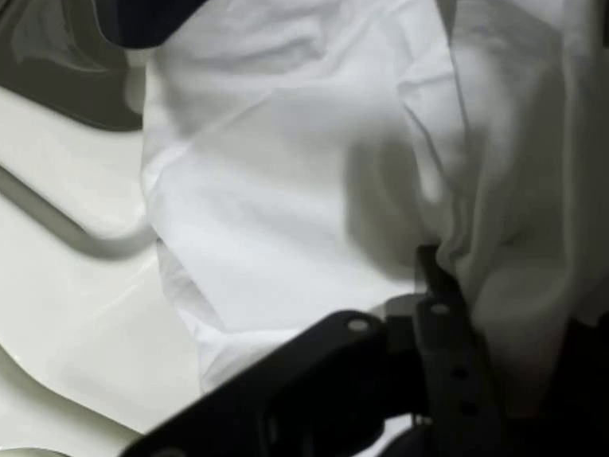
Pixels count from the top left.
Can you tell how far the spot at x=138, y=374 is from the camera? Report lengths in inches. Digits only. 15.0
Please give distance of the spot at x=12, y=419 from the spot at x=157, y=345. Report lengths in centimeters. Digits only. 9.8
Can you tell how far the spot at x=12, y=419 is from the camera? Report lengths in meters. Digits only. 0.373
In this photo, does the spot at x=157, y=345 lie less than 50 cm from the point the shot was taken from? Yes
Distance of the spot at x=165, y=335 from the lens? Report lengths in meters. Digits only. 0.365
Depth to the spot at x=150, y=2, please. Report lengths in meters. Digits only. 0.695
